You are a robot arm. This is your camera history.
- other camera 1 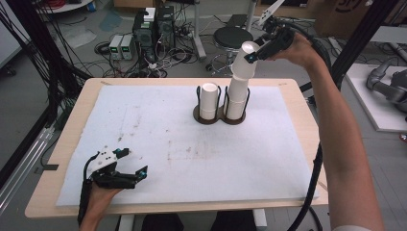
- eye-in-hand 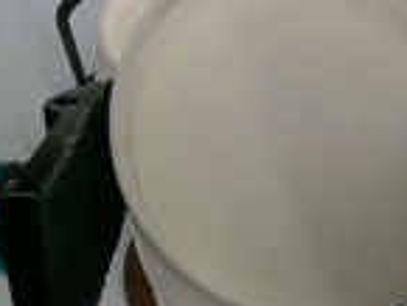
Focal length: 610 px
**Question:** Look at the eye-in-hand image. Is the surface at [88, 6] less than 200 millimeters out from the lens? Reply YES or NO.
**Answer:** NO

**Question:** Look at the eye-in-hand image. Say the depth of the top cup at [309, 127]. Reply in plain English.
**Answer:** Relative to the camera, the top cup at [309, 127] sits at a depth of 99 millimeters.

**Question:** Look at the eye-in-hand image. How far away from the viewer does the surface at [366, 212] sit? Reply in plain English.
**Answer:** The camera sees the surface at [366, 212] at a depth of 95 millimeters.

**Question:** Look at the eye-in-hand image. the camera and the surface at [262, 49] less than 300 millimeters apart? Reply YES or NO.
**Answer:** YES

